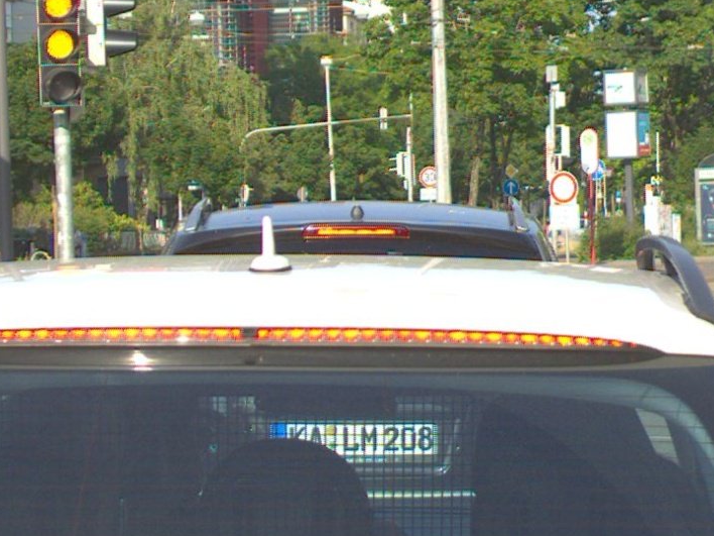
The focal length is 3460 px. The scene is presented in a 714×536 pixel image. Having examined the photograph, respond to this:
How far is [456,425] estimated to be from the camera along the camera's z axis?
3.67 meters

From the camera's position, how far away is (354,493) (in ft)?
11.6

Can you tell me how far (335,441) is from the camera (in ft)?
12.1

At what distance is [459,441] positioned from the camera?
12.0 feet

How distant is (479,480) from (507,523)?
0.72ft

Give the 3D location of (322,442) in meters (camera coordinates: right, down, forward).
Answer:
(-0.04, 0.18, 3.65)

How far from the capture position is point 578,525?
3569mm

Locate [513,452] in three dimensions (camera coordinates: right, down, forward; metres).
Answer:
(0.17, 0.19, 3.64)

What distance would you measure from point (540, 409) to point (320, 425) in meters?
0.23

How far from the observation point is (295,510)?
11.9 feet

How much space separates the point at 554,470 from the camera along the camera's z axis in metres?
3.61

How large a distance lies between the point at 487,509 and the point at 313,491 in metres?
0.23

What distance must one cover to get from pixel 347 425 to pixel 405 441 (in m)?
0.07

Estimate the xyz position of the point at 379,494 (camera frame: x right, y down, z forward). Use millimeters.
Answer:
(23, 233, 3588)

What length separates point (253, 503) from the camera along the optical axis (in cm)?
346

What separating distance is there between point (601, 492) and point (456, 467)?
0.17 metres

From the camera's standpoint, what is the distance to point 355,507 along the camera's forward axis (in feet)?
11.5

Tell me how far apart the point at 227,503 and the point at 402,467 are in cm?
22
